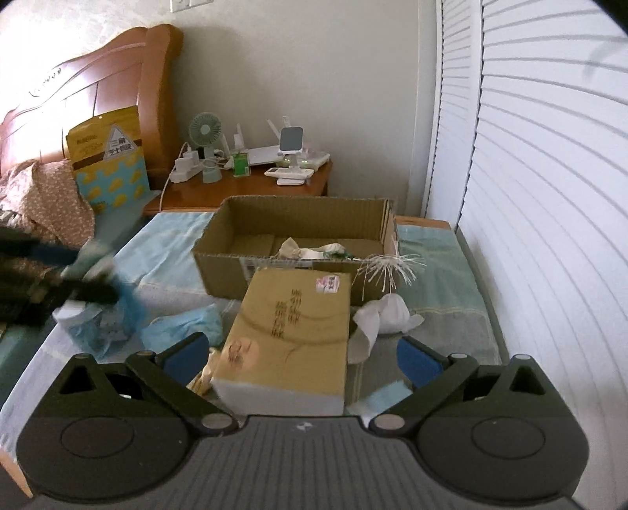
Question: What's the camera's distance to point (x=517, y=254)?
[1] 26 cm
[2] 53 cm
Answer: [1] 26 cm

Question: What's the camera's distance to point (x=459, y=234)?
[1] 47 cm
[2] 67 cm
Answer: [1] 47 cm

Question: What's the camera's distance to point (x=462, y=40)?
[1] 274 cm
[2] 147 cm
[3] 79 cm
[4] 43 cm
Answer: [4] 43 cm

